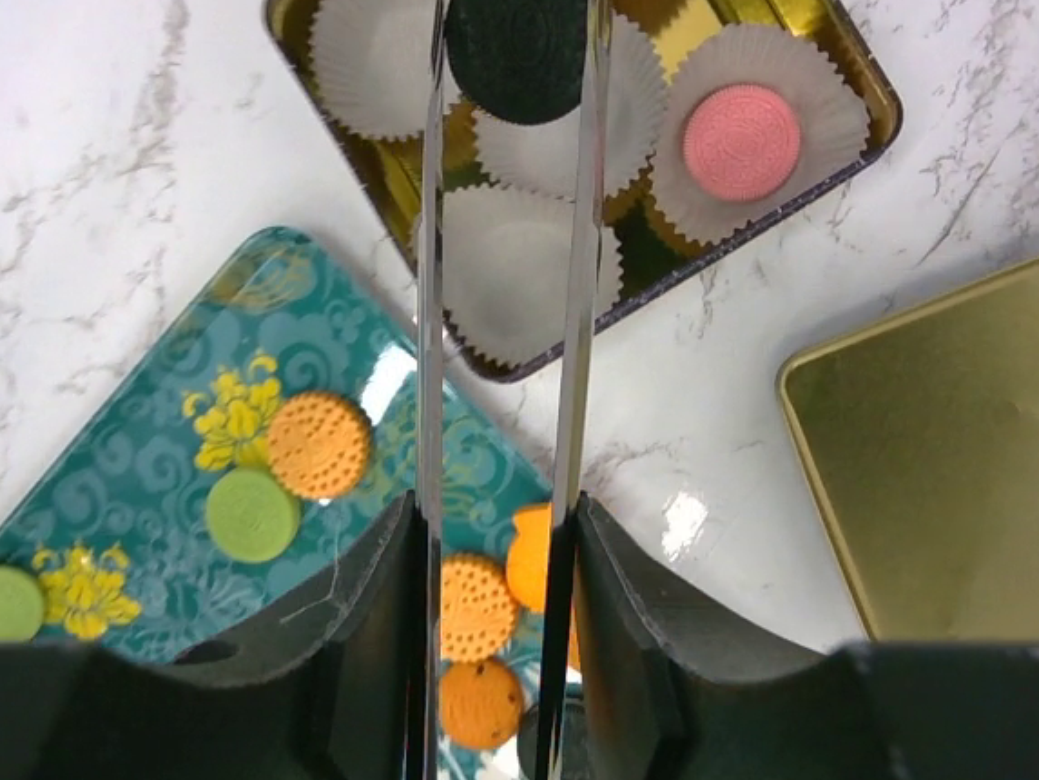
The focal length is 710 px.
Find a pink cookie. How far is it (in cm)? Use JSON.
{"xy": [742, 140], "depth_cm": 27.1}
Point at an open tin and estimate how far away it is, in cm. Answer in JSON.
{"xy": [880, 107], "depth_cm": 23.5}
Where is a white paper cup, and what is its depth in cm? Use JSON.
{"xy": [495, 269], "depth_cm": 29.8}
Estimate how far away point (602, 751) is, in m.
0.103
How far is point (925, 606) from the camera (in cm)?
29.3
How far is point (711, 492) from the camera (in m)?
0.305
